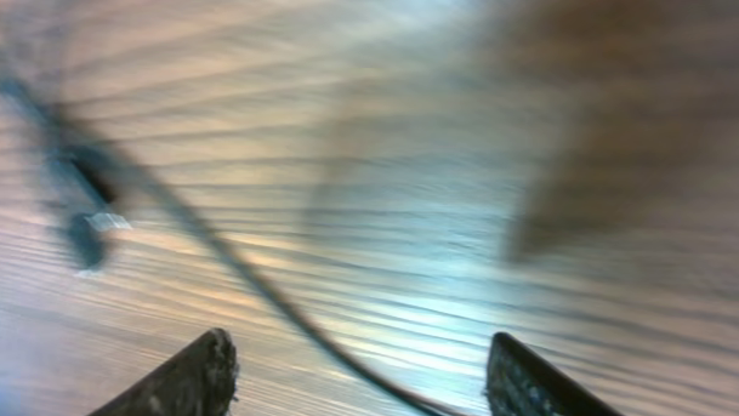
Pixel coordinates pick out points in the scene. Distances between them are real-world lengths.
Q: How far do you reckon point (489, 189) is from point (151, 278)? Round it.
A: 6 in.
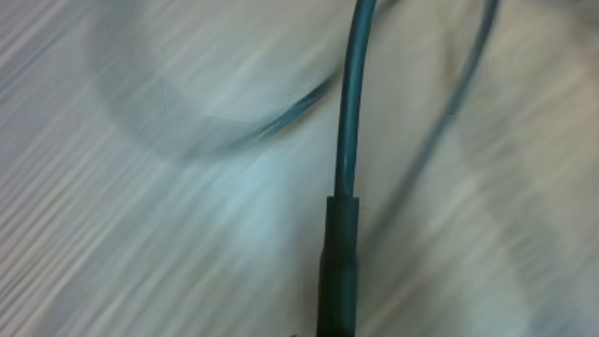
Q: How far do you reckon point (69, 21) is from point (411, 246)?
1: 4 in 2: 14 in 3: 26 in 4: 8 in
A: 4
